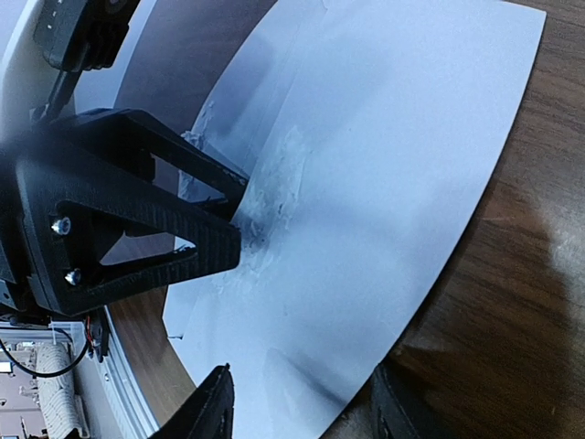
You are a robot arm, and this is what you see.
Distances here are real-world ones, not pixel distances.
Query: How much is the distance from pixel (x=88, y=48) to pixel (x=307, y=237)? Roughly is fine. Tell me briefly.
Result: 11 centimetres
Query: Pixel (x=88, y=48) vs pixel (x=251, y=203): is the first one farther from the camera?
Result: no
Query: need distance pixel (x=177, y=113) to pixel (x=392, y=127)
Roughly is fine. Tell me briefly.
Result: ~19 centimetres
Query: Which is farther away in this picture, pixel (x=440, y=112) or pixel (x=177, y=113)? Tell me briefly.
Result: That's pixel (x=177, y=113).
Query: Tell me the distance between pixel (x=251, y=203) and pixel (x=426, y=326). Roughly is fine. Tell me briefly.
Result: Best guess: 9 centimetres.
